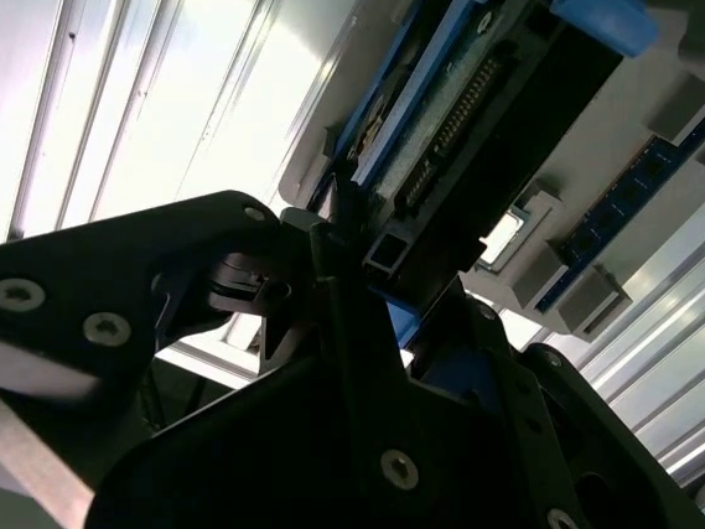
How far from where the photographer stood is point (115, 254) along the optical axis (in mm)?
80

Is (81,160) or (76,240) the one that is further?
(81,160)

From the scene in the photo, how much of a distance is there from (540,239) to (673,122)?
85 mm

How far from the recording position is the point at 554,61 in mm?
91

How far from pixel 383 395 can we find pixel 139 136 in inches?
9.33

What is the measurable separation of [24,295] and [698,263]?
0.342 m

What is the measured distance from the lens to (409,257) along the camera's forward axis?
4.37 inches

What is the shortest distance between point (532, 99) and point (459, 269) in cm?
3.9

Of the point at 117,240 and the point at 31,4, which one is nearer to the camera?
the point at 117,240

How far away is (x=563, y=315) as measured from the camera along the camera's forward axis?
0.300m

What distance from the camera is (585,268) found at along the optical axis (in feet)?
0.851

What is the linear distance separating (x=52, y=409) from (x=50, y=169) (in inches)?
10.00

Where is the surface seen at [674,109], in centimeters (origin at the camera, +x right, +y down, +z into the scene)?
(15.4, -7.4, 23.3)

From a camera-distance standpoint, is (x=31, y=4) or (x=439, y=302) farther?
(x=31, y=4)

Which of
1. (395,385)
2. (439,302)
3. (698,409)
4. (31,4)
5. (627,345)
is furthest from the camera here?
(698,409)

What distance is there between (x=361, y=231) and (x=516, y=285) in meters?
0.193

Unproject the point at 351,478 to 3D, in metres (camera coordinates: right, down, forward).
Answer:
(0.000, 0.027, 0.063)

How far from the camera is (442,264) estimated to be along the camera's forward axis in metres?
0.112

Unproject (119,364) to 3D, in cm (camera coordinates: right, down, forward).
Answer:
(-3.1, 1.3, 6.4)

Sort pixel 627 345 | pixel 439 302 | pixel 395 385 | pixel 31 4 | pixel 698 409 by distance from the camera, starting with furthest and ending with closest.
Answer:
1. pixel 698 409
2. pixel 627 345
3. pixel 31 4
4. pixel 439 302
5. pixel 395 385

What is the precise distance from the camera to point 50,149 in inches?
10.41

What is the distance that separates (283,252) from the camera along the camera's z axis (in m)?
0.106

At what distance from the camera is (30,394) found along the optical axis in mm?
63
